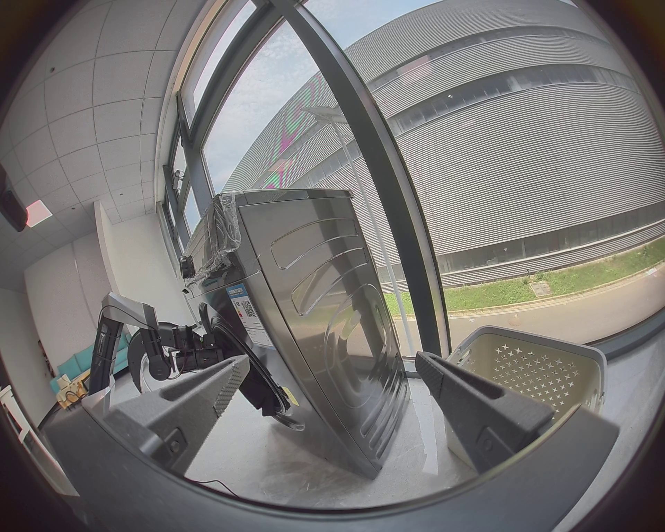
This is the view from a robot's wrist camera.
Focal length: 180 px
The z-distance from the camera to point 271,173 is 91.0 centimetres.
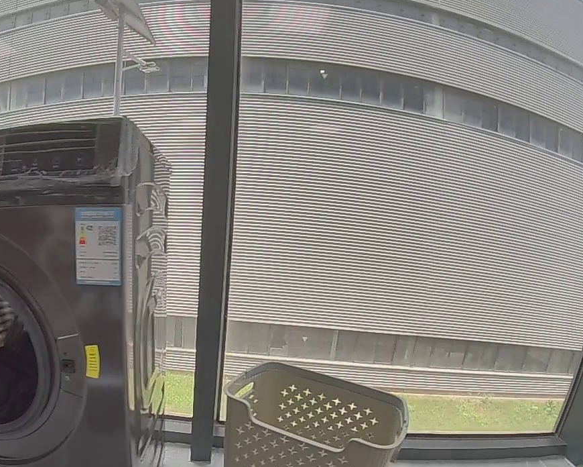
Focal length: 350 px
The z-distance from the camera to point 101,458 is 44.4 centimetres.
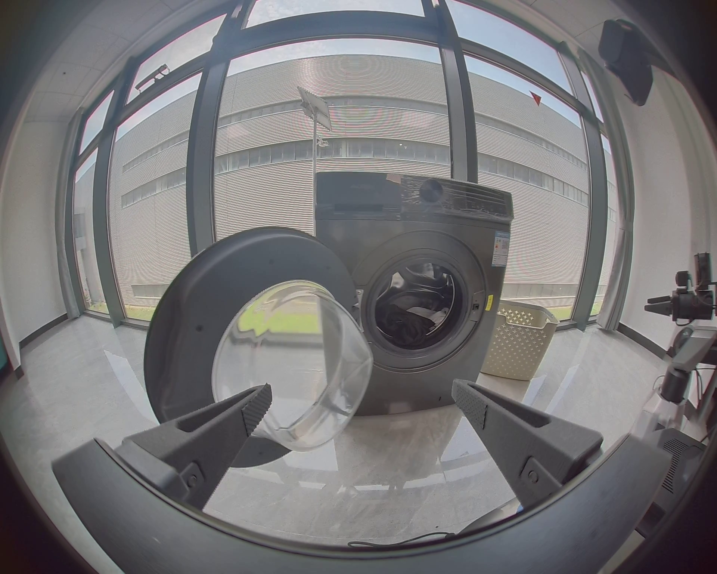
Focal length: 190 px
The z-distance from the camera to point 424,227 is 49.2 centimetres.
